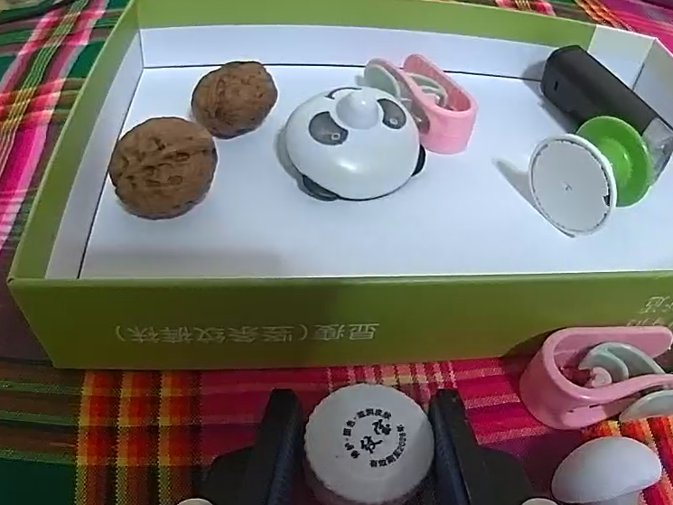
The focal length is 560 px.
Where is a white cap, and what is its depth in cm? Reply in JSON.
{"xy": [366, 439], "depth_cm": 10.6}
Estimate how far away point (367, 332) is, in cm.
12.4
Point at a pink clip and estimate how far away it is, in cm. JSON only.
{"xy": [446, 125], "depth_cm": 18.8}
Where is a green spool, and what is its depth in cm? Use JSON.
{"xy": [612, 137], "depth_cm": 17.4}
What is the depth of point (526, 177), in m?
0.20
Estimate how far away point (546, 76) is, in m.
0.22
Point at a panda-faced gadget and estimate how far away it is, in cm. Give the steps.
Pixel: (351, 141)
Edges: (293, 167), (415, 121)
Span in pixels = sqrt((415 - 293)^2 + (167 - 121)^2) = 130 px
True span ≈ 4.3 cm
Distance from the camera = focal length * true span / span in pixels = 560 * 4.3 / 130 = 18.5 cm
